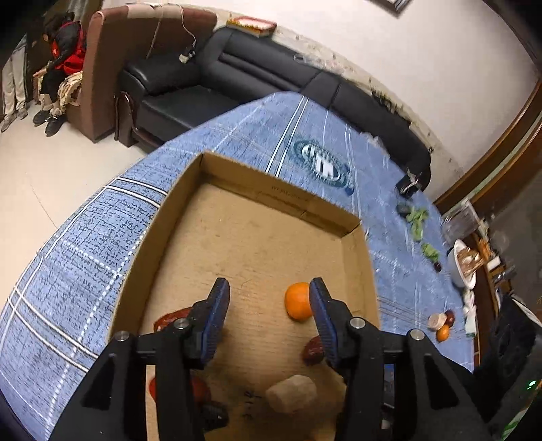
| the surface at x=134, y=274 to the surface at x=125, y=92 straight line (metres) | 1.32 |
| the surface at x=271, y=63 to the surface at x=370, y=391 dist (metres) | 1.43 |
| the surface at x=287, y=385 range from camera (metres) | 0.12 |
| the surface at x=236, y=174 observed depth (metres) | 0.21 |
| camera-to-surface at x=271, y=63 distance (metres) | 0.99 |
| farther from camera (the surface at x=186, y=231 vs the surface at x=134, y=274) | surface at x=186, y=231 |
